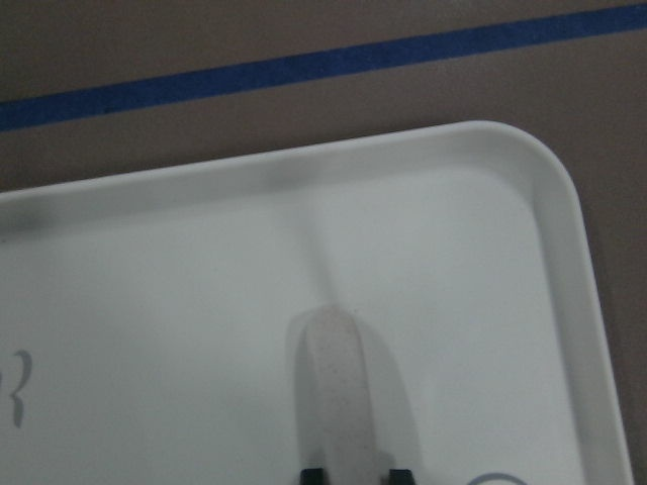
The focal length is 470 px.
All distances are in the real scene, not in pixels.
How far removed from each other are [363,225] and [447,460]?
9.0cm

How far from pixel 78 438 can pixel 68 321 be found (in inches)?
1.56

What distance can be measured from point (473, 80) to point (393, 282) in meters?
0.085

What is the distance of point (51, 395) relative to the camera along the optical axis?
16.0 cm

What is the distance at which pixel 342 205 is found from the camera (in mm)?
173

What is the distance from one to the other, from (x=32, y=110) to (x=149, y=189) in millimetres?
54

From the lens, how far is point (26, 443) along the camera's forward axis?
158 mm

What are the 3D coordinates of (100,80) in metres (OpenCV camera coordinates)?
(-0.081, -0.060, 0.171)

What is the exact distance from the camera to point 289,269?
0.170m

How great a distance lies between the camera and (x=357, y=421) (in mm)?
166

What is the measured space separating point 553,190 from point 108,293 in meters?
0.166

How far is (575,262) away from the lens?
173 mm

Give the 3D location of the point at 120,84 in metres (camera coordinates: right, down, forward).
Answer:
(-0.074, -0.059, 0.171)

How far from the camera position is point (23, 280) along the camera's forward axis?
16.3 centimetres

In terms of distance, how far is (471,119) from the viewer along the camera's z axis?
0.594ft

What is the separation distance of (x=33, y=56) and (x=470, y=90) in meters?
0.163

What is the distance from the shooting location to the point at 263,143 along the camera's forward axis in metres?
0.174

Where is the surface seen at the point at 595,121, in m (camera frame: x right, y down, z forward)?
(0.107, -0.049, 0.185)
